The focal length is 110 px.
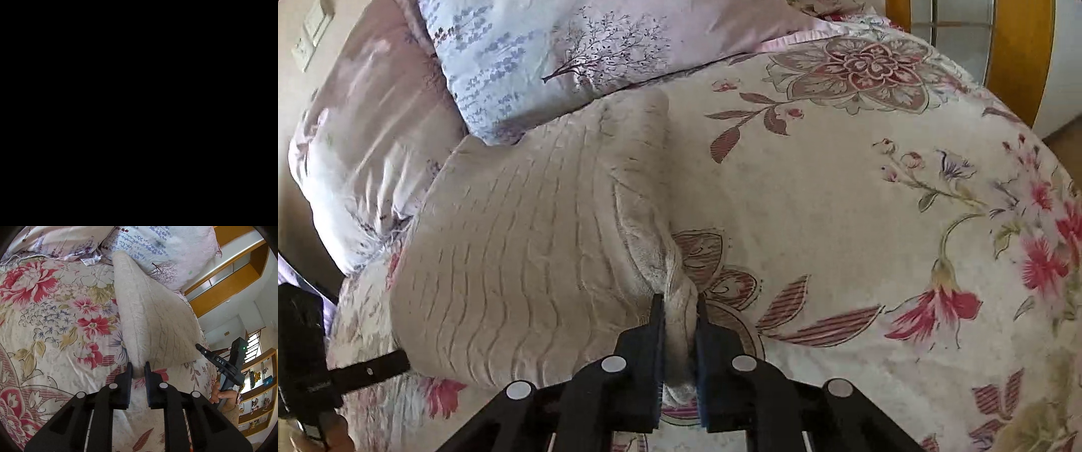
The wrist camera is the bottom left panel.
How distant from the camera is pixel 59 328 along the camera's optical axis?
95 millimetres

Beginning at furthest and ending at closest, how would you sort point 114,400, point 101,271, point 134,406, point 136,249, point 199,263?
point 199,263 > point 136,249 > point 101,271 > point 134,406 > point 114,400

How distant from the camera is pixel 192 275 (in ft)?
1.13

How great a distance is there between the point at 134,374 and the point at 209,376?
1.308 feet

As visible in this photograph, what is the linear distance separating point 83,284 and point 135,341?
0.409 feet

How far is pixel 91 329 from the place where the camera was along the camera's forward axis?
122 millimetres

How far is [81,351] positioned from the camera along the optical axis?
104mm

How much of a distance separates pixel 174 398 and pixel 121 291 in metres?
0.14

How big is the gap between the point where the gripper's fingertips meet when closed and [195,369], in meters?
0.21

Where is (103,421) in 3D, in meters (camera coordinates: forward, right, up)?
(0.044, -0.019, -0.045)

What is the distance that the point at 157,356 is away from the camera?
0.435ft

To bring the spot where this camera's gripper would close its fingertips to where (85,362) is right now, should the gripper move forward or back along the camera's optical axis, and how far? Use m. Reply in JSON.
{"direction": "back", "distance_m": 0.029}

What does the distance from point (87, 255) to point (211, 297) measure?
1695mm

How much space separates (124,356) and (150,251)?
282mm

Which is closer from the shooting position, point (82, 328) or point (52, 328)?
point (52, 328)

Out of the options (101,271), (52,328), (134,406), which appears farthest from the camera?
(101,271)

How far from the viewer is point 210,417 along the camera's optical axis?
0.04 m

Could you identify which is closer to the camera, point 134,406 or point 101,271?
point 134,406

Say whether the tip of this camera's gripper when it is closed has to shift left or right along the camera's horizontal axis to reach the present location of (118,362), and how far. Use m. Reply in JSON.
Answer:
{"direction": "left", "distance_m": 0.024}

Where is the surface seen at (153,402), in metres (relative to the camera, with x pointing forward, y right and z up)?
(0.064, 0.011, -0.043)

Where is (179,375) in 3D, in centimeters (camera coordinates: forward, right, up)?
(19.5, 8.3, -7.2)

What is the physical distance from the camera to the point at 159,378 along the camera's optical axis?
89mm

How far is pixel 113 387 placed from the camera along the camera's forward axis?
74 millimetres

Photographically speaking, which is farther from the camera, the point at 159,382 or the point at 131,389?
the point at 131,389

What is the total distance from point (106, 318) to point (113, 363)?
0.06m

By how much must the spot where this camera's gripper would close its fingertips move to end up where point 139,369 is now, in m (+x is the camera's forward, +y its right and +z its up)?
(-0.016, 0.002, 0.002)

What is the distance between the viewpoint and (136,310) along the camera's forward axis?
12.8 centimetres
